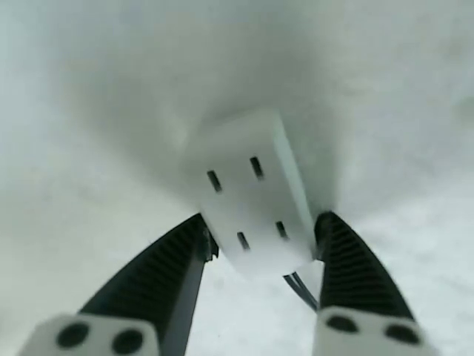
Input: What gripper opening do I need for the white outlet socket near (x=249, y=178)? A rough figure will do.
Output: Best guess: 3 cm.
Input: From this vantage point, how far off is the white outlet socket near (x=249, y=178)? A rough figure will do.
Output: 10 cm, roughly.
